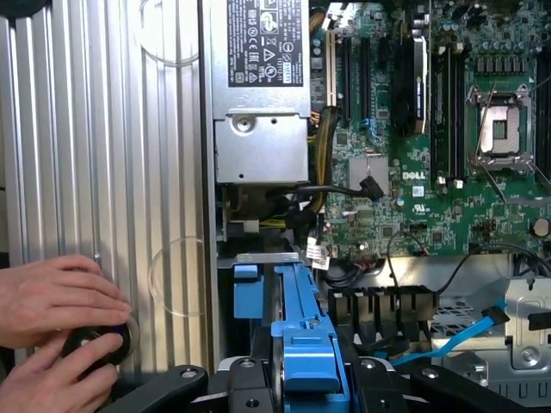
The spot at pixel (421, 64) sits 0.310 m from the camera.
The power supply at (263, 85) sits 0.228 m from the camera.
The spot at pixel (219, 312) sits 0.232 m from the camera.
The spot at pixel (170, 198) sits 0.401 m from the camera.
The spot at pixel (99, 335) sits 0.354 m from the camera.
The spot at pixel (141, 369) sits 0.407 m from the camera.
The camera's distance to the spot at pixel (44, 30) is greater than its distance to the spot at pixel (271, 16) by 0.161 m.
